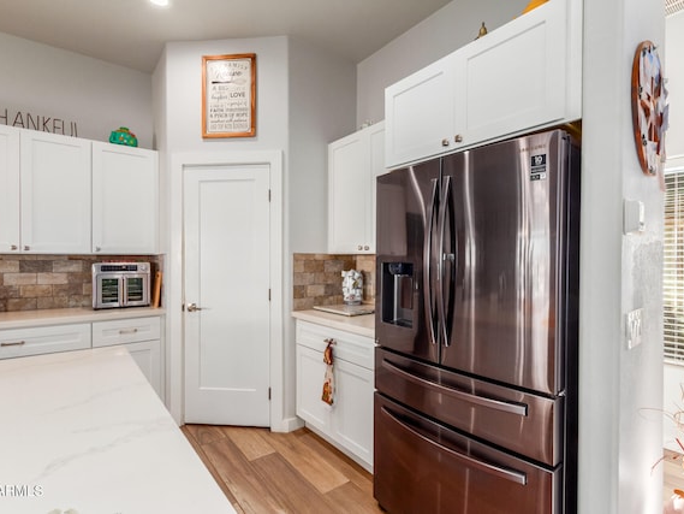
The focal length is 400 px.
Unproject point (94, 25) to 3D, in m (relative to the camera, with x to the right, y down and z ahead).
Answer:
(-1.77, -1.65, 2.86)

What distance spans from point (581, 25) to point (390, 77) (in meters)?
1.92

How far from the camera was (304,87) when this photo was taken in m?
3.13

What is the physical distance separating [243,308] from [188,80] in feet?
5.98

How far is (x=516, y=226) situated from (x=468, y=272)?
0.83 ft

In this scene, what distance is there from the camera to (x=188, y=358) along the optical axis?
10.1ft

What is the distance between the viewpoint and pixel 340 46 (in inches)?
125

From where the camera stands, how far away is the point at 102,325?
2.90 m

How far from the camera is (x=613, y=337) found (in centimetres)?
128

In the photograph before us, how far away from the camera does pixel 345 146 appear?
3013 mm

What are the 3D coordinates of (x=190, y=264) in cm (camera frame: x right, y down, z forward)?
(-116, 5, 307)

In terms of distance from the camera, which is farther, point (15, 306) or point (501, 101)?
point (15, 306)

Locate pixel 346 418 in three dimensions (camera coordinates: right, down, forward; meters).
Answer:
(0.03, 1.01, 2.49)

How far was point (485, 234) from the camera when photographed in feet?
4.89

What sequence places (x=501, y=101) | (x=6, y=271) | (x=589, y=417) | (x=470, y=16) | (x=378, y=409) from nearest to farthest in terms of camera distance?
(x=589, y=417) → (x=501, y=101) → (x=378, y=409) → (x=470, y=16) → (x=6, y=271)

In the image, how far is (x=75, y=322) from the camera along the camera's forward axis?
2.79 metres

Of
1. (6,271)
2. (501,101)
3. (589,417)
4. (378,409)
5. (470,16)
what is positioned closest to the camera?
(589,417)

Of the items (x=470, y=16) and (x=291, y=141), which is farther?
(x=291, y=141)

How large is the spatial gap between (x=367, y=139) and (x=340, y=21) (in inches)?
35.4

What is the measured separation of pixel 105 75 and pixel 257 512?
353cm

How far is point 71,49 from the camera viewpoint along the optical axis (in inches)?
127

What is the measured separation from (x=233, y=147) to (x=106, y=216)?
1.15 meters
